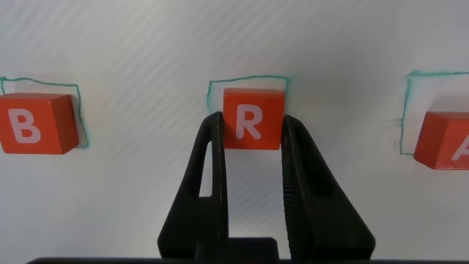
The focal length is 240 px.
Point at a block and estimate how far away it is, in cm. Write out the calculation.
Location: (447, 139)
Endpoints: (441, 111), (441, 169)
Apparent span = 169 - 111 = 58 px
Actual span ≈ 3.1 cm
Distance = focal length * actual span / apparent span = 240 * 3.1 / 58 = 12.8 cm
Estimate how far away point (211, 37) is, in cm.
11.8
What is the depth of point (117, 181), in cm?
14.3
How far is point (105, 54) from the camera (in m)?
0.120
